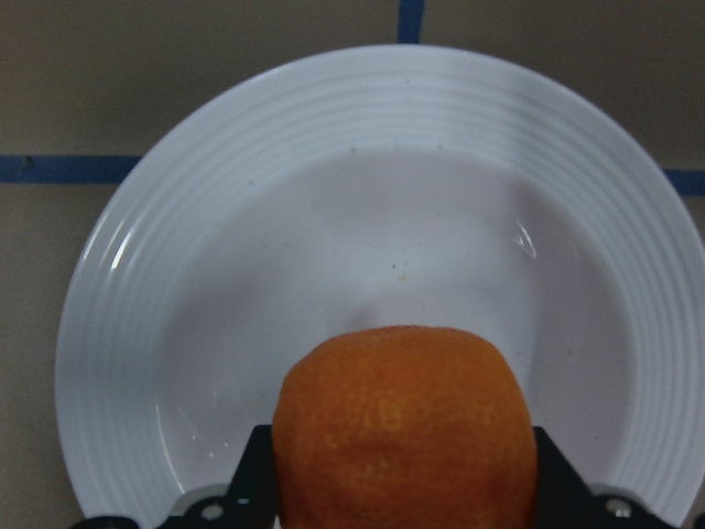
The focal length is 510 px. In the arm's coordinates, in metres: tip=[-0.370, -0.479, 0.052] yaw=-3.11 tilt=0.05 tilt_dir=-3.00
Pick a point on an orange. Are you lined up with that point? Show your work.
Orange: at (402, 430)
Going straight down, the gripper lands at: (394, 449)
Gap right in the image ≈ 0.000 m
Gap up in the image ≈ 0.016 m
Image right, in the arm's axes = (cos(yaw), sin(yaw)) = (cos(-3.11), sin(-3.11)) = (-1.000, -0.032)
Image up, in the arm's axes = (-sin(yaw), cos(yaw)) = (0.032, -1.000)
Move = gap right × image right + gap up × image up = 0.000 × (-1.000, -0.032) + 0.016 × (0.032, -1.000) = (0.001, -0.016) m
Goal = tip + move = (-0.370, -0.479) + (0.001, -0.016) = (-0.369, -0.495) m
Length of the move = √(0.001² + (-0.016)²) = 0.016 m
Lined up (within 0.02 m)? 0.016 < 0.02, so yes
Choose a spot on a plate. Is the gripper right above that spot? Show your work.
Plate: at (372, 186)
Going straight down, the gripper lands at: (394, 449)
Gap right in the image ≈ -0.003 m
Gap up in the image ≈ 0.084 m
Image right, in the arm's axes = (cos(yaw), sin(yaw)) = (cos(-3.11), sin(-3.11)) = (-1.000, -0.032)
Image up, in the arm's axes = (-sin(yaw), cos(yaw)) = (0.032, -1.000)
Move = gap right × image right + gap up × image up = -0.003 × (-1.000, -0.032) + 0.084 × (0.032, -1.000) = (0.006, -0.084) m
Goal = tip + move = (-0.370, -0.479) + (0.006, -0.084) = (-0.364, -0.563) m
Length of the move = √(0.006² + (-0.084)²) = 0.084 m
Lined up (within 0.02 m)? 0.084 ≥ 0.02, so no
